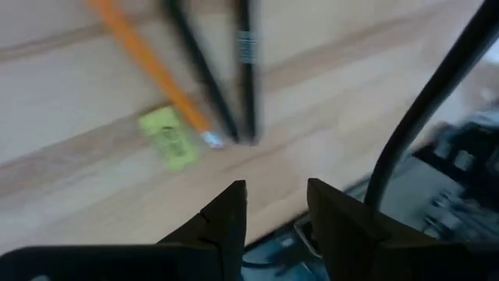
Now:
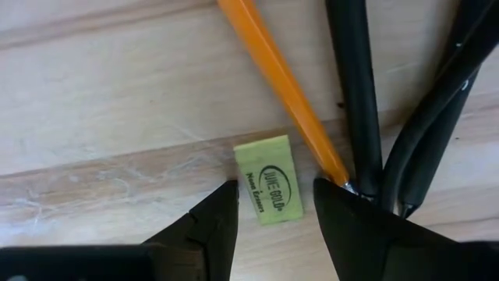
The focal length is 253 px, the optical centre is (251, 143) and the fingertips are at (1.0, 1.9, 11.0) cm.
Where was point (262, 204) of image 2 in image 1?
[167, 154]
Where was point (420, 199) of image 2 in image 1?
[262, 132]
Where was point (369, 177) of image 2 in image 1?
[226, 122]
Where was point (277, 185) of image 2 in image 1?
[173, 139]
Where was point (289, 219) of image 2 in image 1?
[189, 162]
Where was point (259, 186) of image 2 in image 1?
[162, 142]
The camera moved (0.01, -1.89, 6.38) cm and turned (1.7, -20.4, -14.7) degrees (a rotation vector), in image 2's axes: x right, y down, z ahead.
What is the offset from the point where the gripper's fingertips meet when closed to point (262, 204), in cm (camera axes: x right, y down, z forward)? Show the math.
In image 1: (167, 154)
Lens distortion: small
Corrected for the turn = (167, 154) rotated by (-1.7, 20.4, 14.7) degrees = (258, 151)
Parallax in y = 151 - 204 = -53 px
Pixels from centre = 151 - 143 = 8 px
Depth = (focal length * move down - pixels from centre * move ahead) / parallax = (253 * (-1.89) - 8 * 6.38) / (-53) = (-478.17 - 51.04) / (-53) = -529.21 / (-53) = 10.0 cm
Right of the camera = (x - centre x) * depth / focal length = (262 - 251) * 10.0 / 253 = 0.4 cm
Down from the camera = (y - centre y) * depth / focal length = (204 - 143) * 10.0 / 253 = 2.4 cm
From the fingertips = (right, down, depth) - fingertips = (0.4, 2.4, 10.0) - (1.0, 1.9, 11.0) = (-0.6, 0.5, -1.0) cm
Between the fingers? yes
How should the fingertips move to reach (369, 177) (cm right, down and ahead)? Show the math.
In image 1: (226, 122)
Lens distortion: small
Corrected for the turn = (226, 122) rotated by (-1.7, 20.4, 14.7) degrees = (322, 135)
Parallax in x = 322 - 369 = -47 px
Pixels from centre = 322 - 251 = 71 px
Depth = (focal length * move right - pixels from centre * move ahead) / parallax = (253 * 0.01 - 71 * 6.38) / (-47) = (2.53 - 452.98) / (-47) = -450.45 / (-47) = 9.6 cm
Right of the camera = (x - centre x) * depth / focal length = (369 - 251) * 9.6 / 253 = 4.5 cm
Down from the camera = (y - centre y) * depth / focal length = (177 - 143) * 9.6 / 253 = 1.3 cm
From the fingertips = (right, down, depth) - fingertips = (4.5, 1.3, 9.6) - (1.0, 1.9, 11.0) = (3.5, -0.6, -1.4) cm
Between the fingers? maybe
